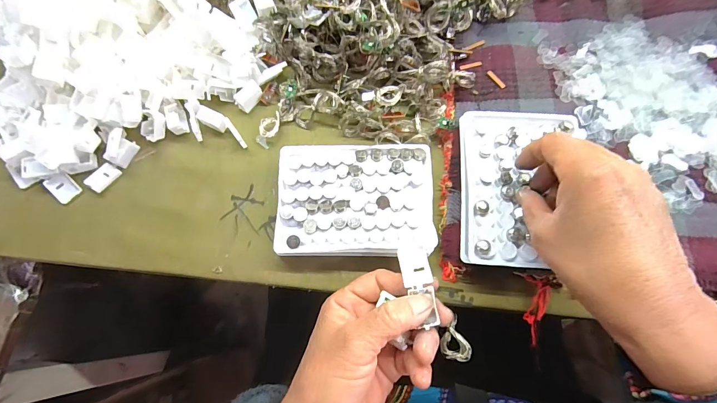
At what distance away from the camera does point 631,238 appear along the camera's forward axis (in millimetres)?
180

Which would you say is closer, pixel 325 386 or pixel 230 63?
pixel 325 386

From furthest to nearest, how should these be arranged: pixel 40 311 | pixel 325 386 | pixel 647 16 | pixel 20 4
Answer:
1. pixel 40 311
2. pixel 647 16
3. pixel 20 4
4. pixel 325 386

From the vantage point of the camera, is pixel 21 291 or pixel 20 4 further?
pixel 21 291

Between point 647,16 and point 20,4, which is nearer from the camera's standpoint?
point 20,4

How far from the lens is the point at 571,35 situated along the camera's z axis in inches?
13.16

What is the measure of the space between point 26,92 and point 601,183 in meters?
0.468

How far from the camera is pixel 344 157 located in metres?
0.298

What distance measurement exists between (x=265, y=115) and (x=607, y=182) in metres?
0.286

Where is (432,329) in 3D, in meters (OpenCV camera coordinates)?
(0.049, 0.084, 0.227)

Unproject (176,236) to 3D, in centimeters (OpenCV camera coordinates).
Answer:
(-16.3, 3.1, 30.9)

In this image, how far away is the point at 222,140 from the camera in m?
0.331

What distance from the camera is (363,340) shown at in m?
0.211

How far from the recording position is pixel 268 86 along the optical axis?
0.340 meters

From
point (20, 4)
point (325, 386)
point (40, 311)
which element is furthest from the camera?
point (40, 311)

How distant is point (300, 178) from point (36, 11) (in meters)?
0.265

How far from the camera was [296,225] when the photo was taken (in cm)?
28.6

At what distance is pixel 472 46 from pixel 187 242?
325 millimetres

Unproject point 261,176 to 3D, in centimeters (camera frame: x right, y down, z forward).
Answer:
(-9.0, -2.3, 32.2)

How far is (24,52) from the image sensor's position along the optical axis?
0.290 metres

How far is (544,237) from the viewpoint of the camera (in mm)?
218

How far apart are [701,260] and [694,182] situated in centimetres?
6.3

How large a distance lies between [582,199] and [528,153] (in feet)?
0.212
